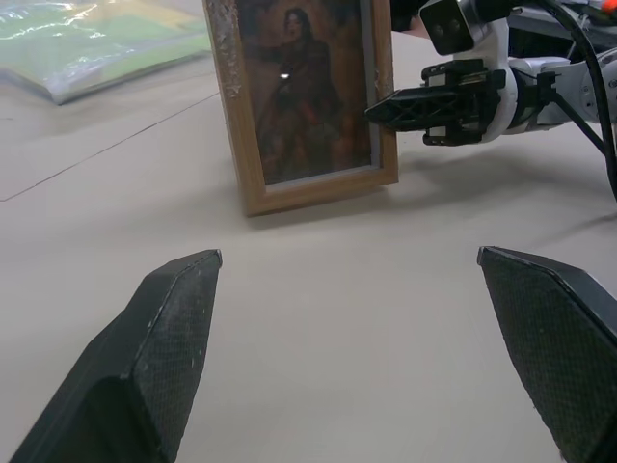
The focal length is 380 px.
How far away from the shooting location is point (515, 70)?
28.5 centimetres

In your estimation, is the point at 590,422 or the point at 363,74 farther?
the point at 363,74

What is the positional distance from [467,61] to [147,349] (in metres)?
0.291

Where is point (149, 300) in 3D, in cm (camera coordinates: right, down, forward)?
(-2.9, 1.2, 6.9)

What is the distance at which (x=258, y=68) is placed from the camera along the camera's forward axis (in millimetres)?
258

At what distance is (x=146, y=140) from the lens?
0.367 metres

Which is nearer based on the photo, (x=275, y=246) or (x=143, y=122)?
(x=275, y=246)

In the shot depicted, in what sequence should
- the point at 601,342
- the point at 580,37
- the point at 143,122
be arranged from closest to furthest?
the point at 601,342, the point at 580,37, the point at 143,122

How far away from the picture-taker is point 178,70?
484 mm

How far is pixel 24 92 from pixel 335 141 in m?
0.371

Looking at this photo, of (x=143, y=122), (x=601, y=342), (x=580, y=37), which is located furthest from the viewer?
(x=143, y=122)

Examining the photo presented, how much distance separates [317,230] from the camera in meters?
0.283

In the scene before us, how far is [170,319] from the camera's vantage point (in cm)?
6.8

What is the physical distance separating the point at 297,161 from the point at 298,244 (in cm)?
6.4

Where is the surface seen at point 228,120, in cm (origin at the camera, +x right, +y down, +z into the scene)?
(-5.4, -7.7, 25.8)

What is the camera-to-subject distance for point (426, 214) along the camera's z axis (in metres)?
0.301

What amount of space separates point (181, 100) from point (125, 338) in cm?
42.6

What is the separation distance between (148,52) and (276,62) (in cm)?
30.8

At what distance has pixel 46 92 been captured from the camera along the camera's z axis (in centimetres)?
41.9

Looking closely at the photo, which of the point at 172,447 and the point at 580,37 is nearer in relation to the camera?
the point at 172,447

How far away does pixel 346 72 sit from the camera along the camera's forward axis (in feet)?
0.896

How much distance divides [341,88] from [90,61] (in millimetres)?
347

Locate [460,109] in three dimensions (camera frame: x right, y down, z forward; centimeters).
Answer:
(11.1, -9.1, 27.8)
